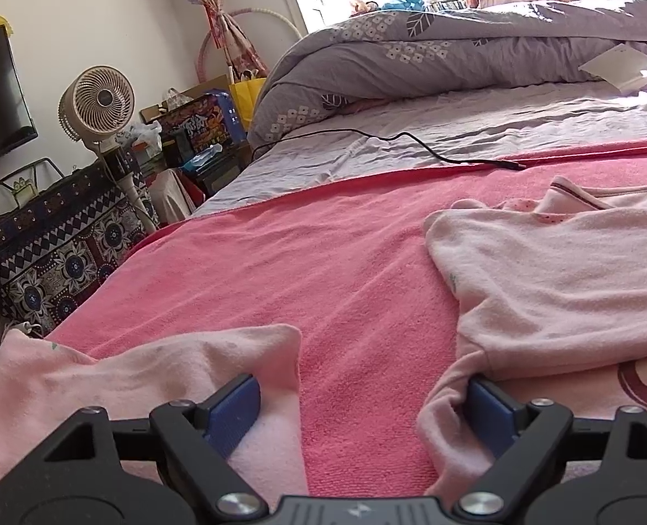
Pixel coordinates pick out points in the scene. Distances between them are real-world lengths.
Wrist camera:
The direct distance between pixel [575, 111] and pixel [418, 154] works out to 0.265 m.
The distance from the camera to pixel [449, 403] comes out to 0.125 m.
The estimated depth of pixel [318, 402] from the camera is 0.169 m.
